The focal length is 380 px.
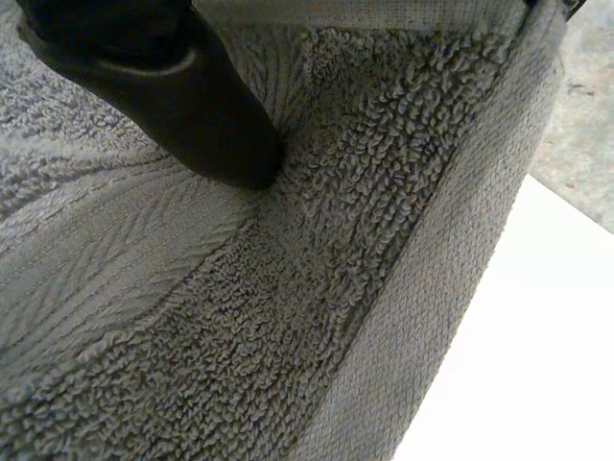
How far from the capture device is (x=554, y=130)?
0.463 metres

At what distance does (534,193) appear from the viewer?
1.482ft

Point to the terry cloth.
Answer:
(317, 288)

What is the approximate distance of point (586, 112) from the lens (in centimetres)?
44.1

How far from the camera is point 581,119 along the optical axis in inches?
17.55

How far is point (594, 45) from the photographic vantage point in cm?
41.4
